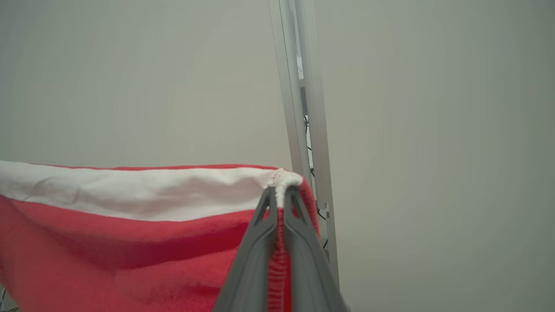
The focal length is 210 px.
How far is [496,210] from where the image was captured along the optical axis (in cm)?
36.7

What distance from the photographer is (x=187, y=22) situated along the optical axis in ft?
1.42

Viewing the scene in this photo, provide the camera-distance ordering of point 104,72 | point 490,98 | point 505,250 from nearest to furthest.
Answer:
1. point 490,98
2. point 505,250
3. point 104,72

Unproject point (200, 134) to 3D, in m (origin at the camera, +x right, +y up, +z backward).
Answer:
(-0.176, 0.091, -0.489)

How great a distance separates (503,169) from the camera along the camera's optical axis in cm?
34.8

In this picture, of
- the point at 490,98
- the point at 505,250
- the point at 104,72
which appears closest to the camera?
the point at 490,98

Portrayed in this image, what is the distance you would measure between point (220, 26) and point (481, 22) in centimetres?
44.7

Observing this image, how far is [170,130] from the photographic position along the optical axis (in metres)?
0.51

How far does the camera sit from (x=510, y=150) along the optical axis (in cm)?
33.8

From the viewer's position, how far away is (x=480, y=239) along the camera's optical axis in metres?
0.39

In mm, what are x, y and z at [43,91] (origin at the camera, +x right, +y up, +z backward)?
(-671, 238, -579)

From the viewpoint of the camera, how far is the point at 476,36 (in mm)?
312

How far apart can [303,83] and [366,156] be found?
184 mm

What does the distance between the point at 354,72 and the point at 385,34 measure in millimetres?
75

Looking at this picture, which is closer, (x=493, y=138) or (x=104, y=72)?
(x=493, y=138)

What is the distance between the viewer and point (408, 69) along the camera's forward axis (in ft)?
1.16

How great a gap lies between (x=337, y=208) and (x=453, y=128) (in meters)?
0.25

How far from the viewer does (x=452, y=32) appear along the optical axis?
32.1 centimetres

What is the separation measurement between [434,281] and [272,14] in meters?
0.62

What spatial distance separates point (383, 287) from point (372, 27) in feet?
1.71

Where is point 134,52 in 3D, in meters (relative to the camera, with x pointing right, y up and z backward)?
(-0.327, 0.280, -0.479)

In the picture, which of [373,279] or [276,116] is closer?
[276,116]

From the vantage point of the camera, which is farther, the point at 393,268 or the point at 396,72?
the point at 393,268
